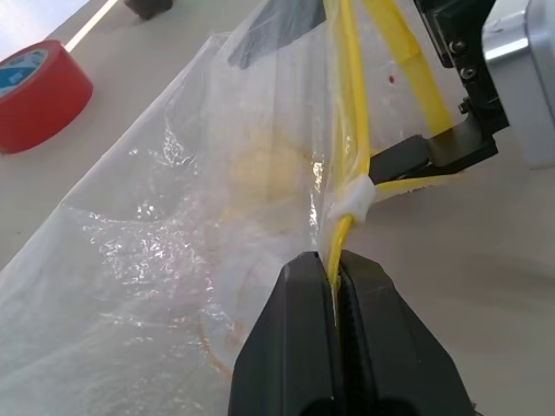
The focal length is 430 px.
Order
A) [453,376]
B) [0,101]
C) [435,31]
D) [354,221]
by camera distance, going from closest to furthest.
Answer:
[453,376]
[354,221]
[435,31]
[0,101]

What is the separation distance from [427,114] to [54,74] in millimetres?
351

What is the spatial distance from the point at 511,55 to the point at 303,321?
67 millimetres

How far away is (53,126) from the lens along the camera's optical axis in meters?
0.398

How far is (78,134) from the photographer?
15.23 inches

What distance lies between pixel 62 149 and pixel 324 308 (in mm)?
371

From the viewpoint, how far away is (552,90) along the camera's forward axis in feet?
0.277

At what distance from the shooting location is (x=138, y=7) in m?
0.508

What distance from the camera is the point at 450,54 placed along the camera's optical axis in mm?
134

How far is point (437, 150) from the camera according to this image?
0.516ft

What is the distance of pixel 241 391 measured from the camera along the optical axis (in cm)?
6.1

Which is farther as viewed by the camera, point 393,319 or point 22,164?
point 22,164

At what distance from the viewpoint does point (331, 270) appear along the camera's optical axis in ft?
0.267

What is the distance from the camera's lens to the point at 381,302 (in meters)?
0.070

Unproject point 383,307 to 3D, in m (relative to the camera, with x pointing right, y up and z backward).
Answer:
(0.017, -0.016, -0.070)

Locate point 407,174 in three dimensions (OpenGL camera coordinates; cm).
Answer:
(4.8, 1.2, -15.8)

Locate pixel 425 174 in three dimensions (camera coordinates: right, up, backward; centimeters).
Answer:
(5.4, 1.2, -15.7)

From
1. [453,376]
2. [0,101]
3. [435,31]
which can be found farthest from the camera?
[0,101]

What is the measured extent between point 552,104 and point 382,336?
6.1 cm

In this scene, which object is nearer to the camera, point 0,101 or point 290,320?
point 290,320

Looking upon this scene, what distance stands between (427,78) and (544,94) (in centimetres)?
7.7

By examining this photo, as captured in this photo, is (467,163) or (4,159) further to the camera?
(4,159)
